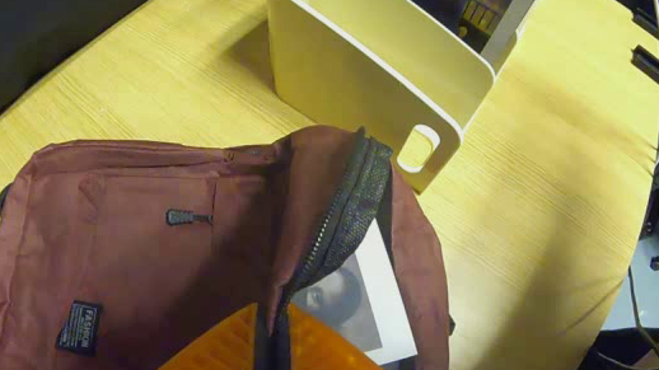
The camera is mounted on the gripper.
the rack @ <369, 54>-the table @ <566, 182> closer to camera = the rack
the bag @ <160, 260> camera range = 29.2 cm
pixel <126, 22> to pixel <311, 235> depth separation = 33.2 cm
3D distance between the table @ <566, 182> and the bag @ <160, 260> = 48.3 cm
